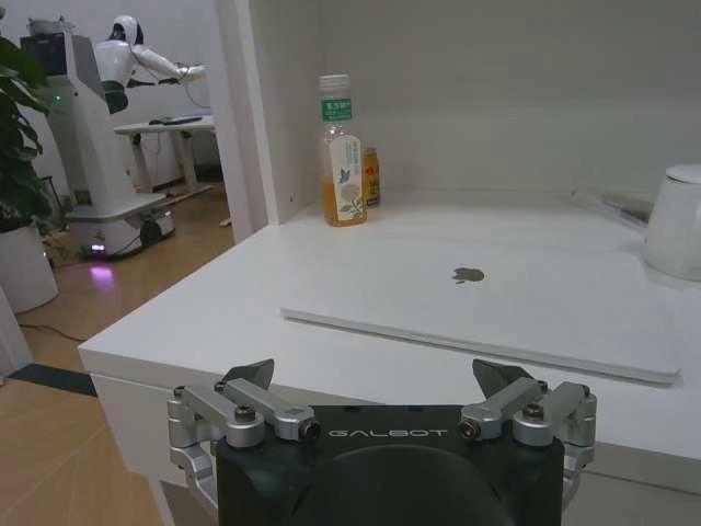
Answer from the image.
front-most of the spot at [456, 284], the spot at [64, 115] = the spot at [456, 284]
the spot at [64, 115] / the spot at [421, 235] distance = 266.2 centimetres
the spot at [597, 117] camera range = 66.9 centimetres
